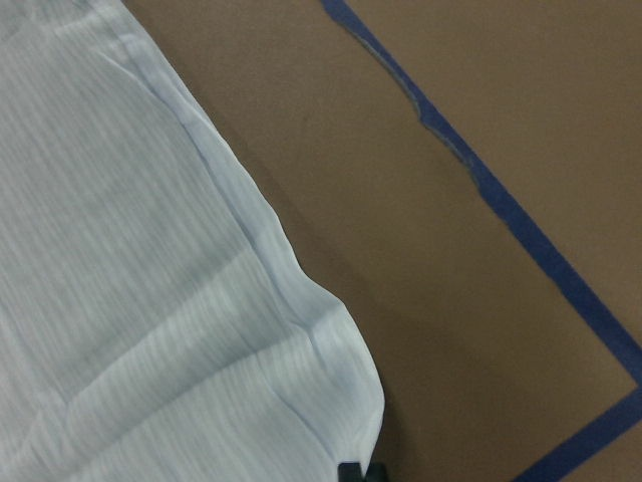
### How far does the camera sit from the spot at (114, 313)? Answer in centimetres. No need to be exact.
about 21 cm

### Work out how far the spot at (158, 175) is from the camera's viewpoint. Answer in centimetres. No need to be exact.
about 22 cm

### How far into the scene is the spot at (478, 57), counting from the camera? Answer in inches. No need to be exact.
about 8 in

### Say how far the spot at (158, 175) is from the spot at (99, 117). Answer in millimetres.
about 44 mm

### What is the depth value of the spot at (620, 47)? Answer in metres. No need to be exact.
about 0.20 m

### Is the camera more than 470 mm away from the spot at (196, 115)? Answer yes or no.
no

